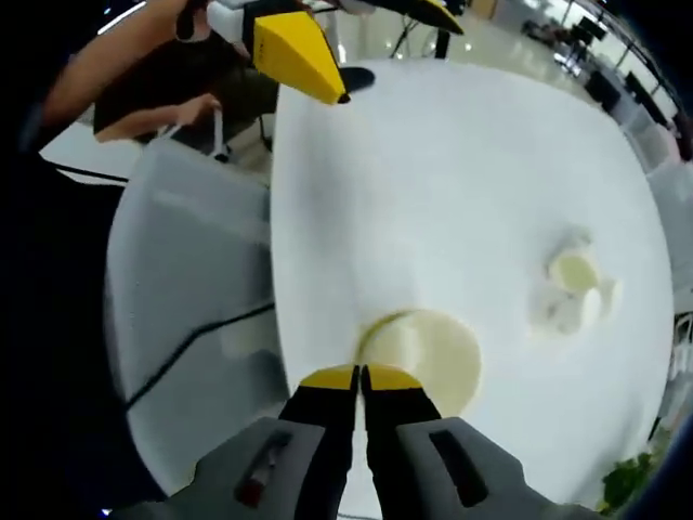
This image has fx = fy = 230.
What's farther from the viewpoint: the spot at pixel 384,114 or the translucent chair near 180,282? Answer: Looking at the spot at pixel 384,114 and the translucent chair near 180,282, the one further back is the spot at pixel 384,114.
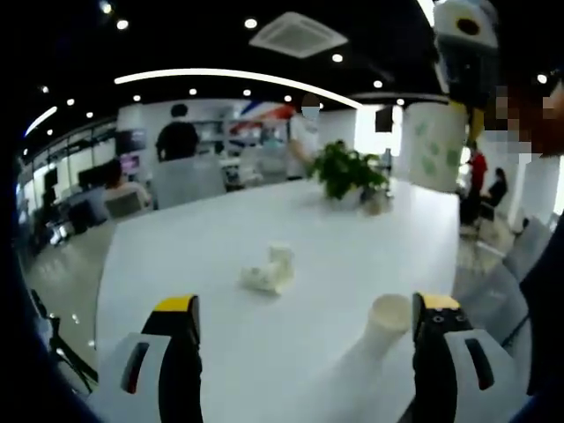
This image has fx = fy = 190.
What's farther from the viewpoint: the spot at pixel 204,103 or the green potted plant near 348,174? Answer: Looking at the spot at pixel 204,103 and the green potted plant near 348,174, the one further back is the spot at pixel 204,103.
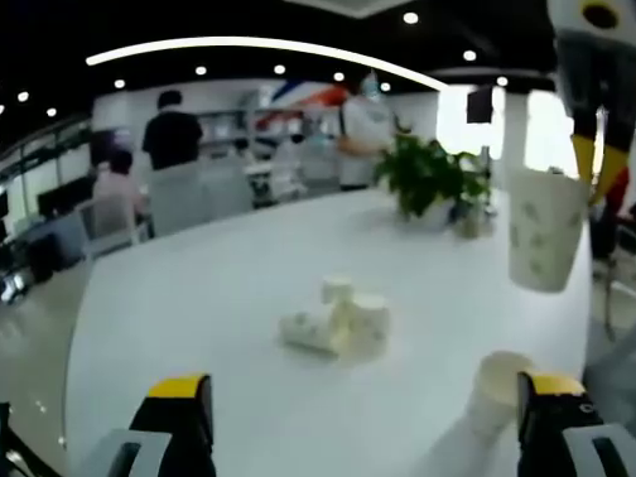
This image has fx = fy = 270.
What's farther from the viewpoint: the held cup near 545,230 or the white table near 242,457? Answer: Looking at the held cup near 545,230 and the white table near 242,457, the one further back is the white table.
